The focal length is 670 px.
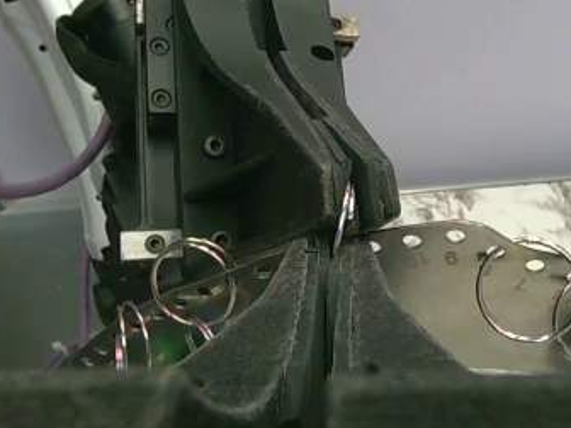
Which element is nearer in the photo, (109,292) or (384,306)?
(384,306)

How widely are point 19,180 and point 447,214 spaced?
0.507 metres

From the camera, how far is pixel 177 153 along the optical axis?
206mm

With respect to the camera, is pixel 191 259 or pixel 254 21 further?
pixel 254 21

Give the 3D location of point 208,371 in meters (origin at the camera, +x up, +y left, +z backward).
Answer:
(-0.018, 0.009, -0.079)

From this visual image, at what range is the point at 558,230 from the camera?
69.3 cm

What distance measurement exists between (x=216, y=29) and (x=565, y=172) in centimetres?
73.8

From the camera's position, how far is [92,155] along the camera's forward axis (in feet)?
1.176

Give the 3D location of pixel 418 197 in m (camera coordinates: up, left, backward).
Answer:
(0.019, -0.156, -0.769)

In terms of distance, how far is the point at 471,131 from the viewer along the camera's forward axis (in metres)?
0.790

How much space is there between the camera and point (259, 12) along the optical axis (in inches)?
8.43

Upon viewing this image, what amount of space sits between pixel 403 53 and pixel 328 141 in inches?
24.18

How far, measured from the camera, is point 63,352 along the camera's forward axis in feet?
2.039

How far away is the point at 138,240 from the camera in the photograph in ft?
0.669

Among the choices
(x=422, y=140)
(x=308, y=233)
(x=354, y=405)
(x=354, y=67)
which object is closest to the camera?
(x=354, y=405)

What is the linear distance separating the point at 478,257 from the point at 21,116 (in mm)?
708

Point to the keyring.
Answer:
[481, 296]

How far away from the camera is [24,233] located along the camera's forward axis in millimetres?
785
